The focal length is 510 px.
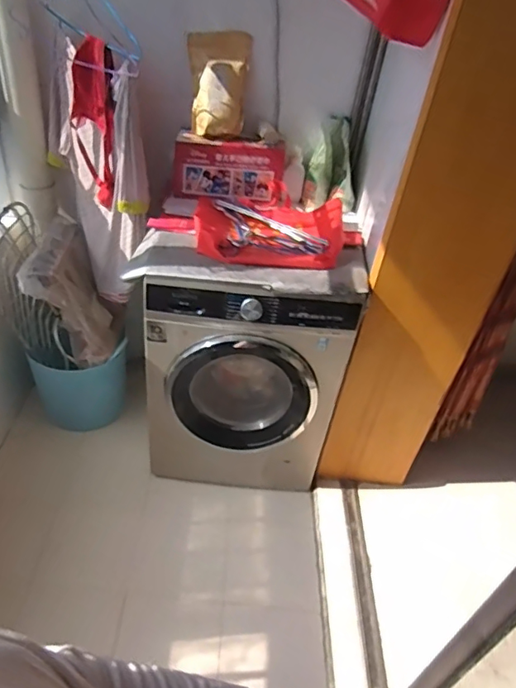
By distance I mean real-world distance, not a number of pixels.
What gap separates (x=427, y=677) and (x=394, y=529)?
5.122ft

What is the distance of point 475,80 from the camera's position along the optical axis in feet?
3.672

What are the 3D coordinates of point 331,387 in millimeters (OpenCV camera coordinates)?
(218, 138, 1578)

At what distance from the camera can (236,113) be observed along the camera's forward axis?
5.347ft

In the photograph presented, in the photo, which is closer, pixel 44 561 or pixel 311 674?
pixel 311 674

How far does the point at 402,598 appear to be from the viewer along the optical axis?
7.769 ft

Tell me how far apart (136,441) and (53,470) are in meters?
0.359

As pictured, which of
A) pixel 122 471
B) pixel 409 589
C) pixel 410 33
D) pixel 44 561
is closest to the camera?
pixel 410 33

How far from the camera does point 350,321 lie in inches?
56.13

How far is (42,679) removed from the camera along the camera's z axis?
10.31 inches

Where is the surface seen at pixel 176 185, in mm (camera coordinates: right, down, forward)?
(-273, -512, 1710)

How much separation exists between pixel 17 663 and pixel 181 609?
135.3 centimetres

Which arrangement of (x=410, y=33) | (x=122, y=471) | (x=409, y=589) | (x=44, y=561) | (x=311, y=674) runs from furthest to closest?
(x=409, y=589)
(x=122, y=471)
(x=44, y=561)
(x=311, y=674)
(x=410, y=33)

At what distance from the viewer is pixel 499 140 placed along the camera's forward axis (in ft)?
3.784

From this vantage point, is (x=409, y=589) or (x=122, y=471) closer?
(x=122, y=471)

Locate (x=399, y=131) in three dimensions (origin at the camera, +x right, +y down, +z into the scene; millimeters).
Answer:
(418, -629, 1661)

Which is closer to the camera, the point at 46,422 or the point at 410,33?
the point at 410,33

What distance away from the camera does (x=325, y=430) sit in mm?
1693

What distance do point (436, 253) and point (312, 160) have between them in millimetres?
617

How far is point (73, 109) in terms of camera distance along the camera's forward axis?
1538 millimetres

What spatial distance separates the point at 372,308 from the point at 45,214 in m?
1.190

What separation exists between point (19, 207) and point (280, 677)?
1700 mm

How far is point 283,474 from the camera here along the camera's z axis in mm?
1801
